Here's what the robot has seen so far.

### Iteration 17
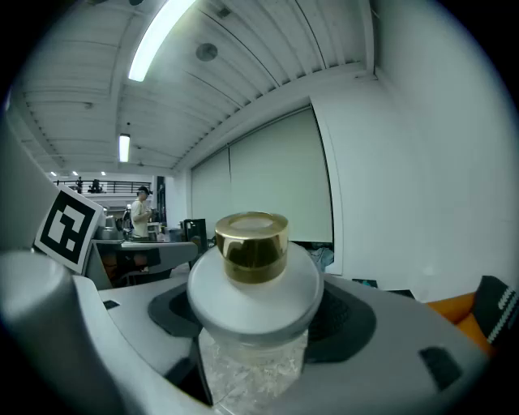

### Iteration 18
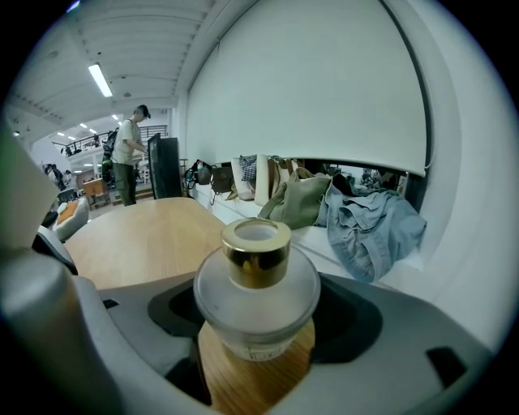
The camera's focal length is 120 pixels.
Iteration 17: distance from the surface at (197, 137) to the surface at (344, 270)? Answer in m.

about 3.69 meters

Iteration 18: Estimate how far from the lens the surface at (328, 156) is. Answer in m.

about 0.48 meters

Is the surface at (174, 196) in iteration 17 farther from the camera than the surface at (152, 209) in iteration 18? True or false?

true

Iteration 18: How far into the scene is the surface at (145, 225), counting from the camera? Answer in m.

about 0.26 meters

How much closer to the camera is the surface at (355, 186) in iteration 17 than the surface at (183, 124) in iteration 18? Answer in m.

1.20 meters

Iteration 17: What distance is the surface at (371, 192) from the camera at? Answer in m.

about 1.01 meters

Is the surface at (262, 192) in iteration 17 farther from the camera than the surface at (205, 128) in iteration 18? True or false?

true

